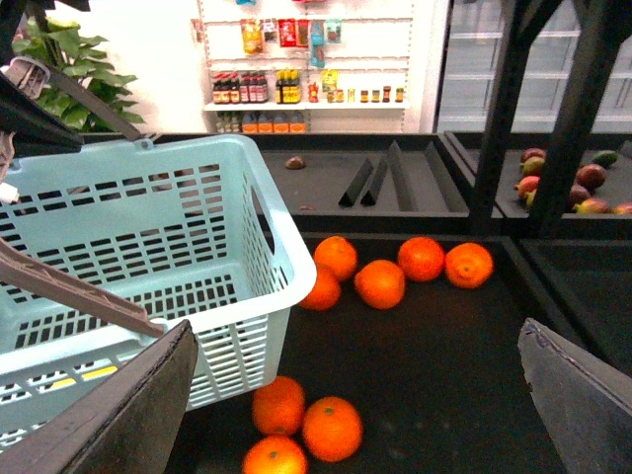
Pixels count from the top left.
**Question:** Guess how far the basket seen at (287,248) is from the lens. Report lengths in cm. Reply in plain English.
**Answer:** 34.7 centimeters or so.

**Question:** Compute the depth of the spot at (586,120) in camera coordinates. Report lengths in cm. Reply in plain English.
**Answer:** Roughly 69.6 centimeters from the viewpoint.

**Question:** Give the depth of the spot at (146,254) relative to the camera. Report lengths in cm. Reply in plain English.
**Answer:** Approximately 53.2 centimeters.

